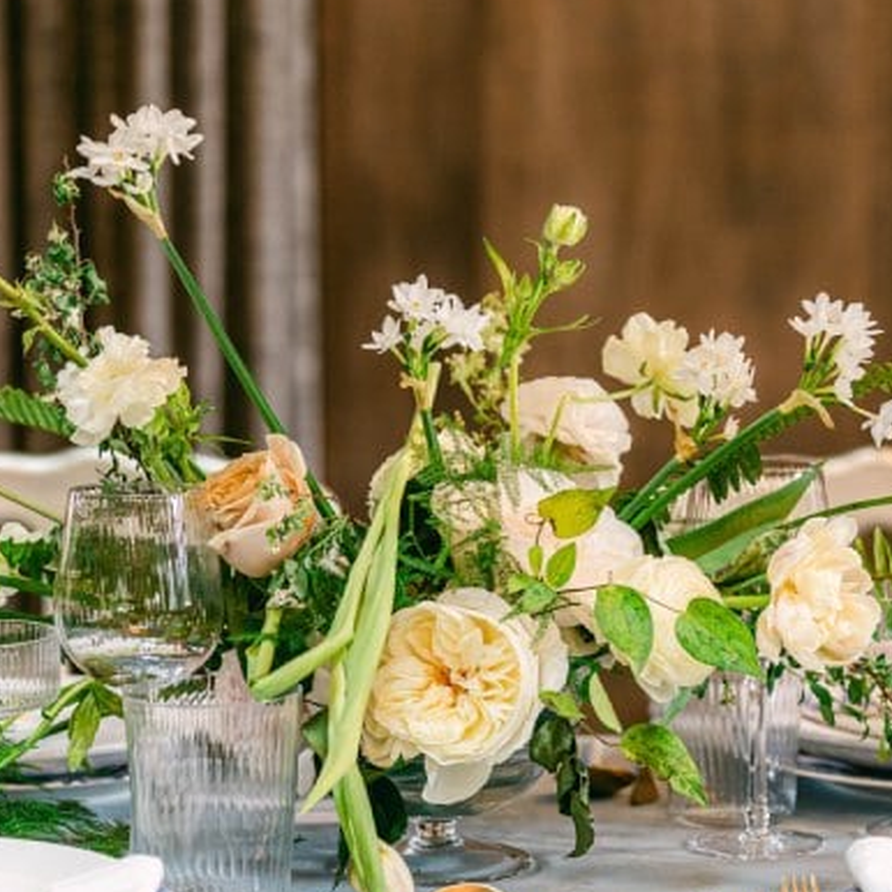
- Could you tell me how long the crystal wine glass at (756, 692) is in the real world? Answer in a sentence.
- It's 0.22 meters long.
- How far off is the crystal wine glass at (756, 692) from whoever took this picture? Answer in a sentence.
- Its depth is about 1.87 meters.
